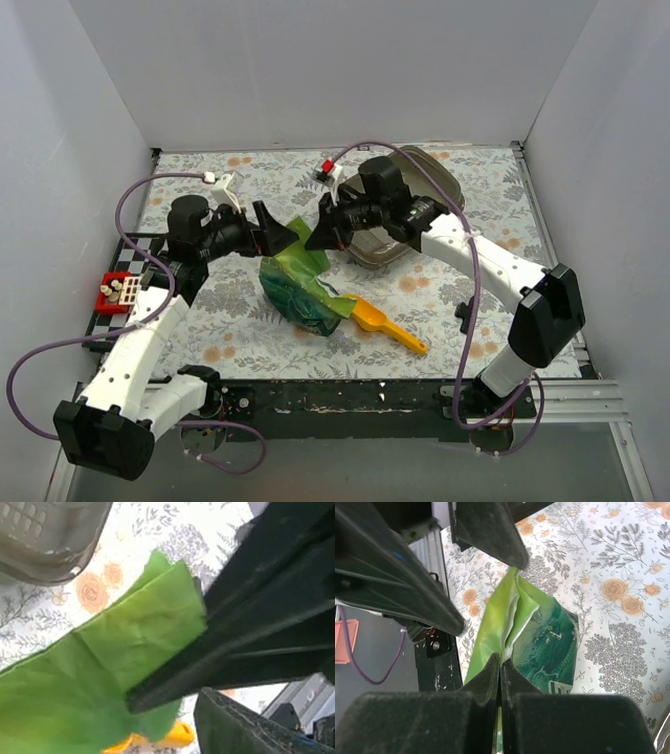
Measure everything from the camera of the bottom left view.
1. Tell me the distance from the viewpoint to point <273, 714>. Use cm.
~71.0cm.
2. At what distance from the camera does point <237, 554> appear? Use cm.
~17.8cm.
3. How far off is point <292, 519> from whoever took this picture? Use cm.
~16.9cm.
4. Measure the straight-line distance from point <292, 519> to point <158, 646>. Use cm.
~5.7cm.
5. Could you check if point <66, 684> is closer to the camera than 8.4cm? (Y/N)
N.
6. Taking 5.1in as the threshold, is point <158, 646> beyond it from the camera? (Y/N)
Y.
